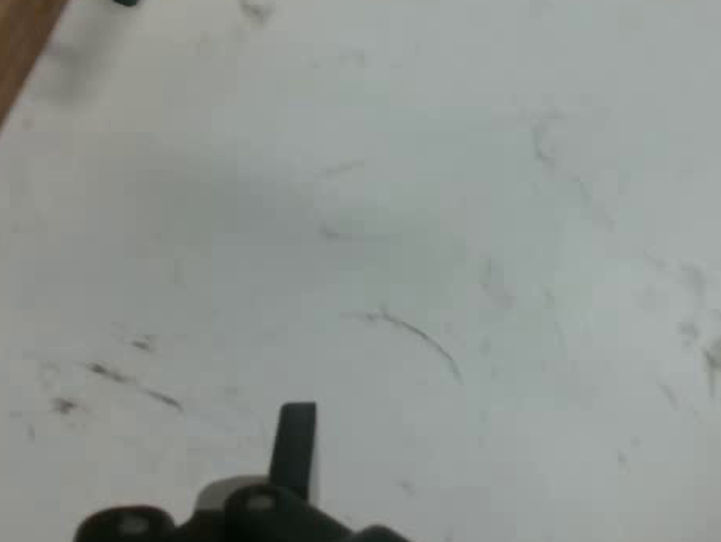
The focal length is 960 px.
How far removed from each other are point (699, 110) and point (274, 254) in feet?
0.84

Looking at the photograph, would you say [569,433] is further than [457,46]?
No

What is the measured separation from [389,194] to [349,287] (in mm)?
57

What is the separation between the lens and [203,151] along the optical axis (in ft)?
1.66

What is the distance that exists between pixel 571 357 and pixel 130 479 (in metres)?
0.23

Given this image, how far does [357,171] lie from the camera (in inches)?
20.13

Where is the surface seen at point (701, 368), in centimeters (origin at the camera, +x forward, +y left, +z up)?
(49.7, -17.5, -5.0)

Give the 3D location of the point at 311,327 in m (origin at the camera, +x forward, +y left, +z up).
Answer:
(0.482, 0.025, -0.028)

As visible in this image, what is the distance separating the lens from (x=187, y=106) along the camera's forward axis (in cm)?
51.3

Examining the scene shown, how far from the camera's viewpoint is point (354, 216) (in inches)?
19.81

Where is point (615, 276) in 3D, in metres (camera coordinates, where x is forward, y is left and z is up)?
(0.508, -0.135, -0.003)

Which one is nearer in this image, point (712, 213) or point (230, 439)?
point (230, 439)

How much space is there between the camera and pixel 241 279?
1.596ft

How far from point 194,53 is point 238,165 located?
0.07 m

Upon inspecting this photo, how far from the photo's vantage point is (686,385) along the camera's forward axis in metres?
0.49

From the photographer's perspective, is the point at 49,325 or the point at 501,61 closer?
the point at 49,325

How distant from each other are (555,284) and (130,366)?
0.22 meters

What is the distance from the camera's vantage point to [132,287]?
1.574ft

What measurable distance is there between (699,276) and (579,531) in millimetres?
152

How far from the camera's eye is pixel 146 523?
0.400ft

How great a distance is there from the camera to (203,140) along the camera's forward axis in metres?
0.51
